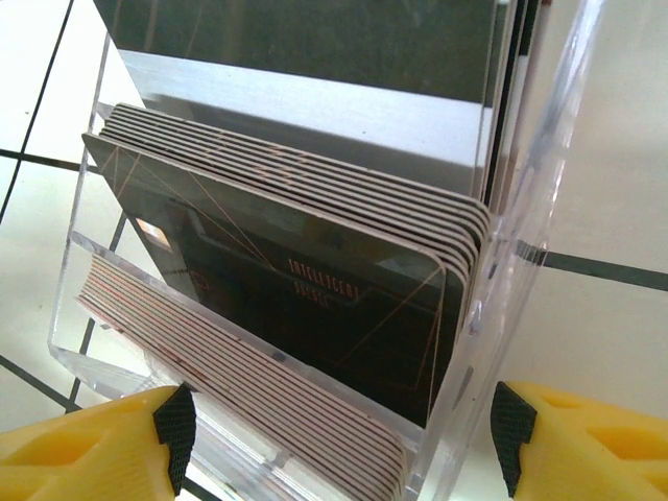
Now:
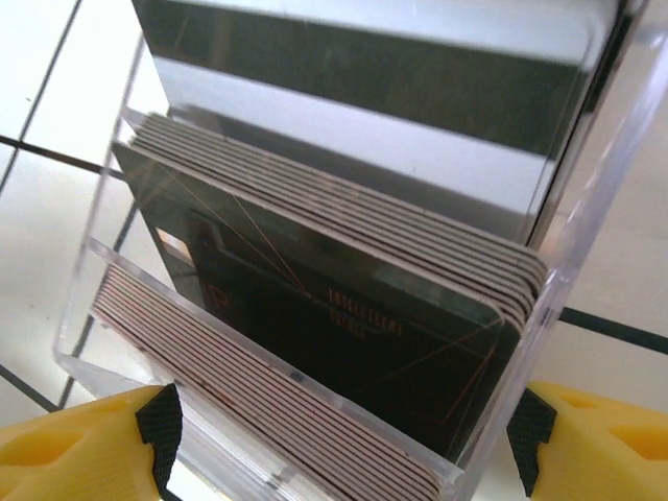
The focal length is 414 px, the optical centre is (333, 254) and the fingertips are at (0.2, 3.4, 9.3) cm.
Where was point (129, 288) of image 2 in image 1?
[111, 277]
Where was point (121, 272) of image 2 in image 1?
[102, 262]
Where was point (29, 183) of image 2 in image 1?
[31, 191]
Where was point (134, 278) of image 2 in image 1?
[114, 266]
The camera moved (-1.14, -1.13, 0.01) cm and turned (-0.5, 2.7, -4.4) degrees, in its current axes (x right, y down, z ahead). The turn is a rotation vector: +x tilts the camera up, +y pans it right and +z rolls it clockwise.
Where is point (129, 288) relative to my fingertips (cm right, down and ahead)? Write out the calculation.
Same point in image 1: (111, 277)
Lens distortion: small
With the camera's turn undone = (111, 277) rotated by (0.5, -2.7, 4.4) degrees = (84, 256)
Disparity in x = 84 - 129 = -45 px
Pixels from centre = 84 - 333 = -249 px
Depth = (focal length × move right - pixels from centre × move ahead) / disparity = (414 × (-1.14) - (-249) × 0.01) / (-45) = (-471.96 - (-2.49)) / (-45) = -469.47 / (-45) = 10.4 cm
Right of the camera = (x - centre x) × depth / focal length = (129 - 333) × 10.4 / 414 = -5.1 cm
Down from the camera = (y - centre y) × depth / focal length = (288 - 254) × 10.4 / 414 = 0.9 cm
From the fingertips = (right, down, depth) - fingertips = (-5.1, 0.9, 10.4) - (0.2, 3.4, 9.3) = (-5.3, -2.5, 1.1) cm
Would the fingertips close on that exact spot? no
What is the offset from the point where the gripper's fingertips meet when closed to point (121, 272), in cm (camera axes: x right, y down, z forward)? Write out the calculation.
Same point in image 1: (102, 262)
Lens distortion: small
With the camera's turn undone = (102, 262) rotated by (0.5, -2.7, 4.4) degrees = (76, 240)
Disparity in x = 76 - 121 = -45 px
Pixels from centre = 76 - 333 = -257 px
Depth = (focal length × move right - pixels from centre × move ahead) / disparity = (414 × (-1.14) - (-257) × 0.01) / (-45) = (-471.96 - (-2.57)) / (-45) = -469.39 / (-45) = 10.4 cm
Right of the camera = (x - centre x) × depth / focal length = (121 - 333) × 10.4 / 414 = -5.3 cm
Down from the camera = (y - centre y) × depth / focal length = (272 - 254) × 10.4 / 414 = 0.5 cm
From the fingertips = (right, down, depth) - fingertips = (-5.3, 0.5, 10.4) - (0.2, 3.4, 9.3) = (-5.5, -2.9, 1.1) cm
Would the fingertips close on that exact spot? no
